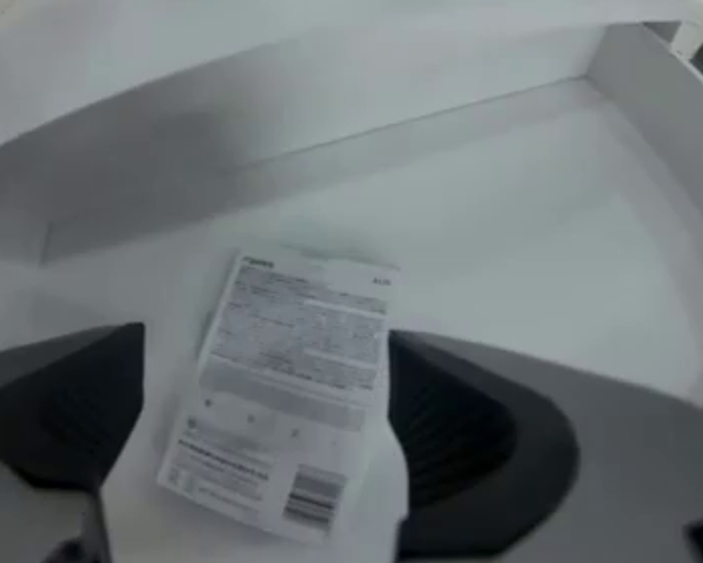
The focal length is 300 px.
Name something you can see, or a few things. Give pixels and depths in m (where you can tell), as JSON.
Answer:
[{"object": "printed label", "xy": [286, 389], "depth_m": 0.167}, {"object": "drawer floor", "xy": [562, 215]}]

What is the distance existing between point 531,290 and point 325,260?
0.424 feet

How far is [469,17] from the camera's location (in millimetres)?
124

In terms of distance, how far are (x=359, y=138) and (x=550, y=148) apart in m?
0.154

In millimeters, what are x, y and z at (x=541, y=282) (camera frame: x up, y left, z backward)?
(-6, -120, -194)

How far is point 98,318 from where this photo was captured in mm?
170

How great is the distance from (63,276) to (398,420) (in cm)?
24.2

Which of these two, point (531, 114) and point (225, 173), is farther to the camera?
point (531, 114)

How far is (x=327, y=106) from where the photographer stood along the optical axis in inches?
6.35

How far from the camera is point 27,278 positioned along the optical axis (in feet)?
0.547

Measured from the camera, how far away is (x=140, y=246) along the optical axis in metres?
0.182

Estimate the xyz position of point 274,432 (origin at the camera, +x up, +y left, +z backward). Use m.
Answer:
(-0.082, 0.037, -0.162)

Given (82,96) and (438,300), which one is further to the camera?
(438,300)

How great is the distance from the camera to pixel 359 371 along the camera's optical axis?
17.2 centimetres

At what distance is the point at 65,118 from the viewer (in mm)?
90

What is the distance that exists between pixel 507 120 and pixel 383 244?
14.8 cm

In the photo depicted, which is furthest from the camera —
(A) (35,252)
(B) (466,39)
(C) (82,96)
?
(A) (35,252)

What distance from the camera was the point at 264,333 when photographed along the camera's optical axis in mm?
174
